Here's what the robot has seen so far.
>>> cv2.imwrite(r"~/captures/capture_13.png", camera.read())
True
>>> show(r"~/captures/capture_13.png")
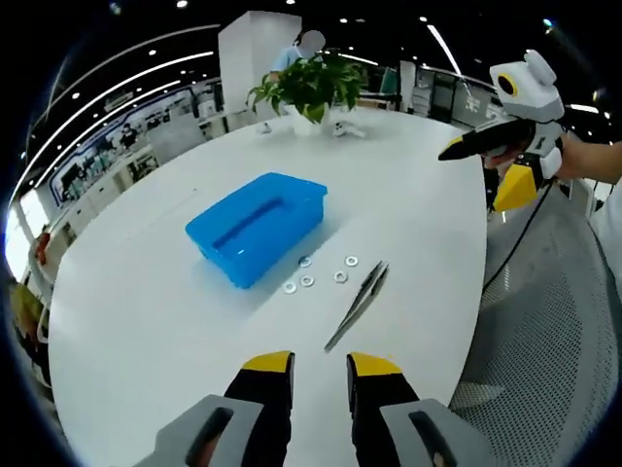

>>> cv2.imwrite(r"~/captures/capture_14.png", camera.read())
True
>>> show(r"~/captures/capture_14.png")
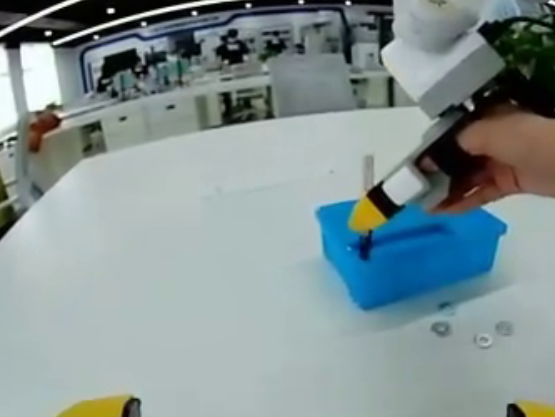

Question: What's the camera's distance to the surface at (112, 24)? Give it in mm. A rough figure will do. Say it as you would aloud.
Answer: five thousand ninety-three millimetres

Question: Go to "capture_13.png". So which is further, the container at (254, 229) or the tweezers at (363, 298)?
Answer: the container

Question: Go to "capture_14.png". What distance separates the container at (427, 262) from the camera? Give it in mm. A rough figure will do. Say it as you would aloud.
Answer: two hundred eighty-two millimetres

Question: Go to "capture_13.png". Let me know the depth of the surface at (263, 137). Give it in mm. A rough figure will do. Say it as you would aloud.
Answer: six hundred ninety millimetres

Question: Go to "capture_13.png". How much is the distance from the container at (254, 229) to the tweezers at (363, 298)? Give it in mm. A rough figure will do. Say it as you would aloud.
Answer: one hundred eighty-three millimetres

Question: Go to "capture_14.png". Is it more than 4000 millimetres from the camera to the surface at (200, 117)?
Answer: no

